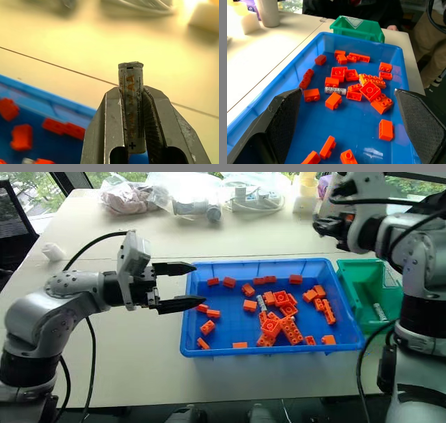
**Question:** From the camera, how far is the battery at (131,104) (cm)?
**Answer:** 9.1

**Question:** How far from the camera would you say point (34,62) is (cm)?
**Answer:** 28.7

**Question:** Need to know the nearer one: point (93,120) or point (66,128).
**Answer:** point (93,120)

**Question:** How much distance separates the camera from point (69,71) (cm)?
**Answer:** 28.2

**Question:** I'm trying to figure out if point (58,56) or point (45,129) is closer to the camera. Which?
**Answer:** point (45,129)

